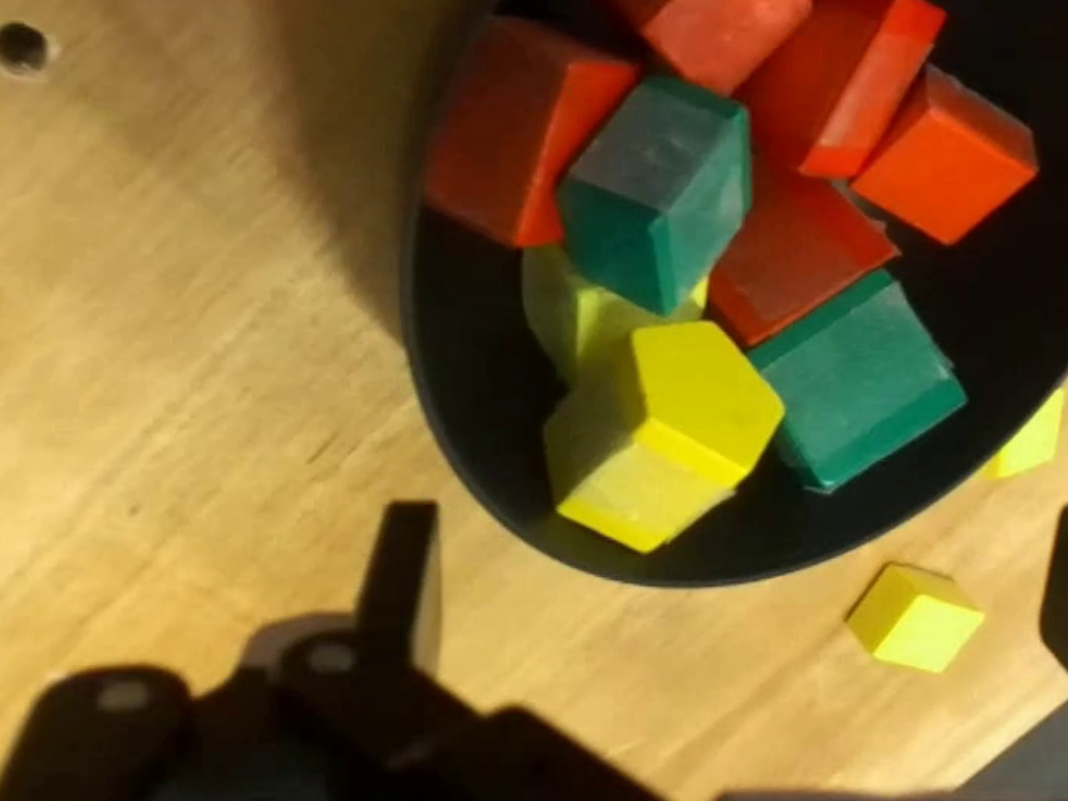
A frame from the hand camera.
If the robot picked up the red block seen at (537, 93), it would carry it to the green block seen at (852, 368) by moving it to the right in the frame.
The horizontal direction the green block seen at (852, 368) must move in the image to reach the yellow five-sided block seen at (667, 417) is left.
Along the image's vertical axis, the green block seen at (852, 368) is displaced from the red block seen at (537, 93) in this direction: down.
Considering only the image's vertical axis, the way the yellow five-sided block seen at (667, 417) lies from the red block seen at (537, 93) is down.
